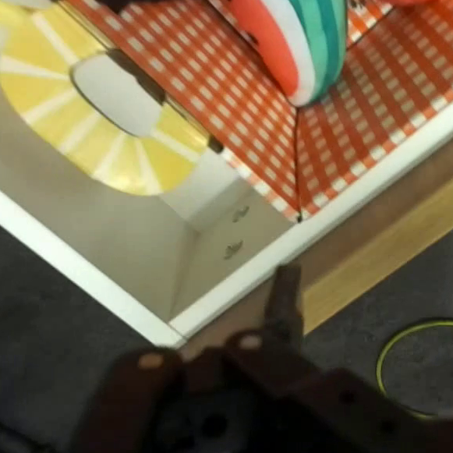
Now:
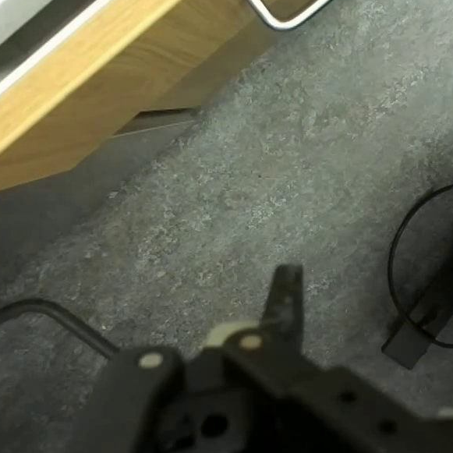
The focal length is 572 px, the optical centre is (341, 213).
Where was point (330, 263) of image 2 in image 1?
hidden
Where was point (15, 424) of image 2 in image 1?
[9, 303]
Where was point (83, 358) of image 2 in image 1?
hidden
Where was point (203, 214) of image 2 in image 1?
hidden
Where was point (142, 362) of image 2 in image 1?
on the gripper
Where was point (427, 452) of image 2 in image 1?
on the gripper
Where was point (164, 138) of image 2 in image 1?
hidden
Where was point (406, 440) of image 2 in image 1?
on the gripper
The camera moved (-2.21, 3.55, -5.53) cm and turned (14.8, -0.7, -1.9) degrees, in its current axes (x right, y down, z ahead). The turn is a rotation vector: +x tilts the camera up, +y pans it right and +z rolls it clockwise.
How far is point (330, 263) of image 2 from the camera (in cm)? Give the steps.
In image 1: hidden, so can't triangulate
Estimated depth ≈ 114.2 cm
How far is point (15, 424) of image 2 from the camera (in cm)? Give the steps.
In image 1: (9, 303)
Lens distortion: small
Without the rotation = (9, 303) rotated by (-14.8, 0.7, 1.9) degrees = (-12, 451)
Disparity in x = -12 − 15 = -27 px
Pixels from centre = -12 − 341 = -353 px
Depth = (focal length × move right − pixels from centre × move ahead) / disparity = (572 × (-2.21) − (-353) × (-5.53)) / (-27) = (-1264.12 − 1952.09) / (-27) = -3216.21 / (-27) = 119.1 cm
